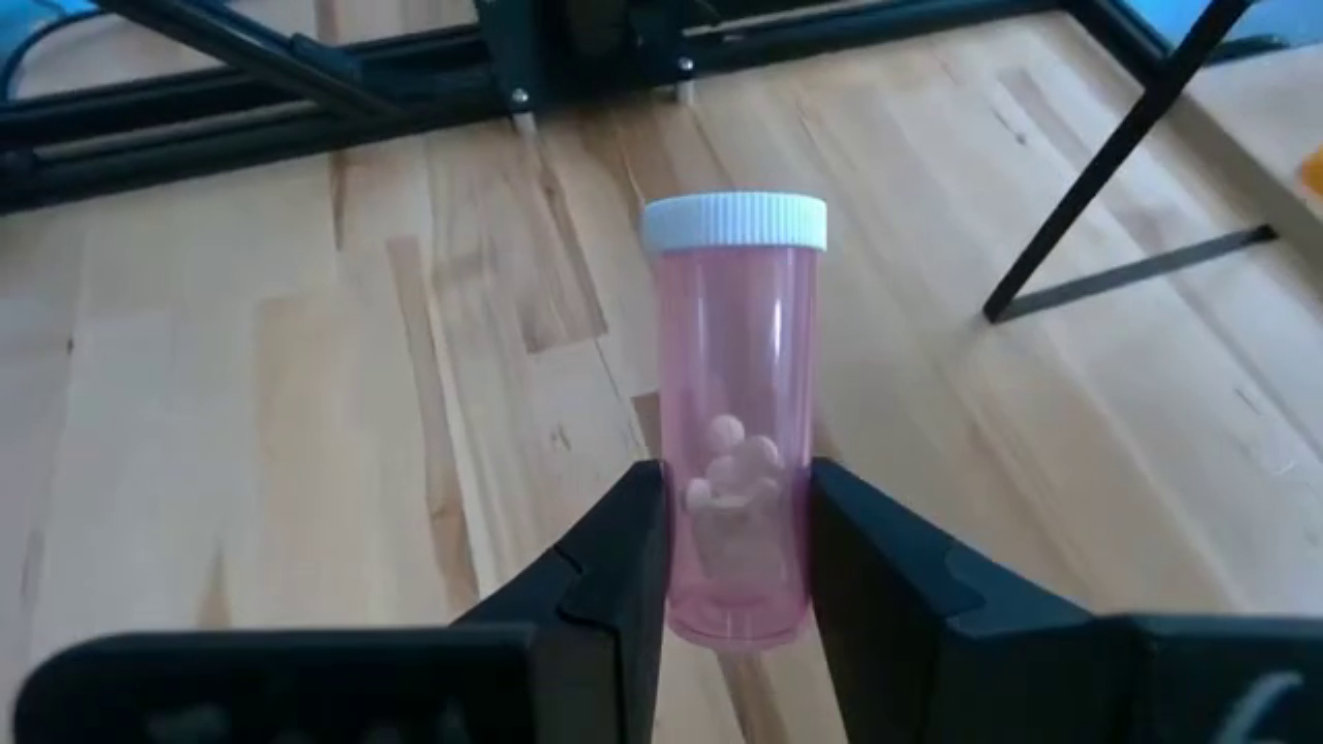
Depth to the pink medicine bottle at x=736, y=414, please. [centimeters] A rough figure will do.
around 10 cm
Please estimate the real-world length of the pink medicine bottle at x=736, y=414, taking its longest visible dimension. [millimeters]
around 65 mm
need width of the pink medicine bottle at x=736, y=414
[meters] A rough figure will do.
around 0.02 m
